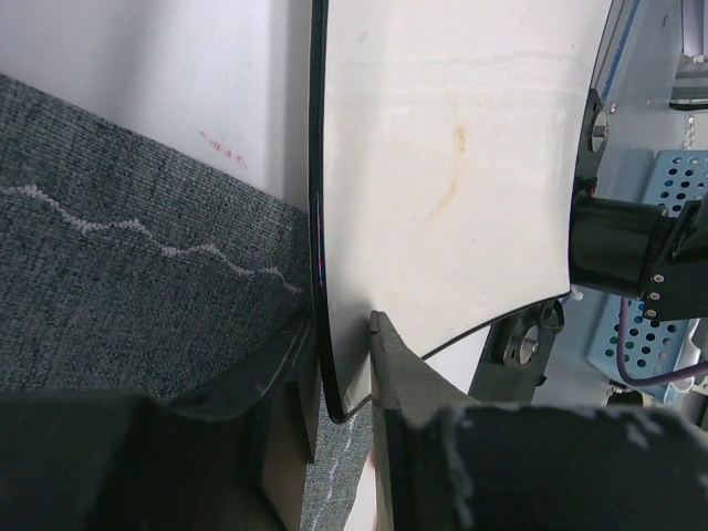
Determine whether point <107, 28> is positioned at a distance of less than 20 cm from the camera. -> Yes
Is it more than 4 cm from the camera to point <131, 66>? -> Yes
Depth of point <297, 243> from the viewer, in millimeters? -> Maybe 136 mm.
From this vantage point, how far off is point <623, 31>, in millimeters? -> The camera is 320 mm from point <623, 31>.
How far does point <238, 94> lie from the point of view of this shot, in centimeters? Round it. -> Point <238, 94> sits about 11 cm away.
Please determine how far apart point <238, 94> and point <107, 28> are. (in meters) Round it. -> Roughly 0.03 m in a straight line.
